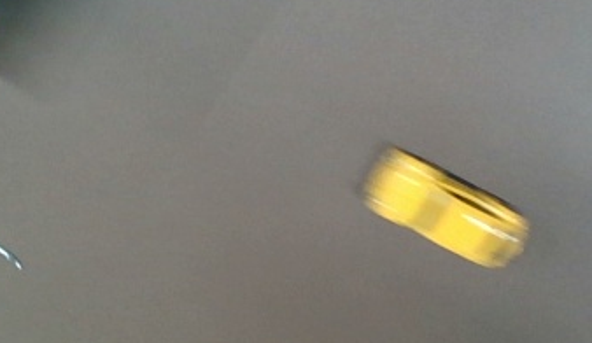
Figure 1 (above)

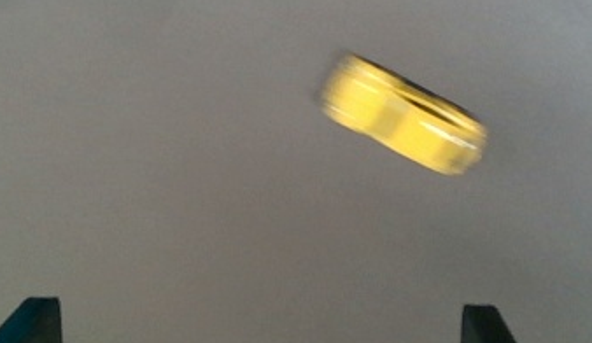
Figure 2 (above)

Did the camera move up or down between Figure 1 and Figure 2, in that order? Down.
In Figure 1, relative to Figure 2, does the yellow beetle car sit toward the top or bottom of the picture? Bottom.
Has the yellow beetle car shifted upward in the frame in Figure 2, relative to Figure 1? Yes.
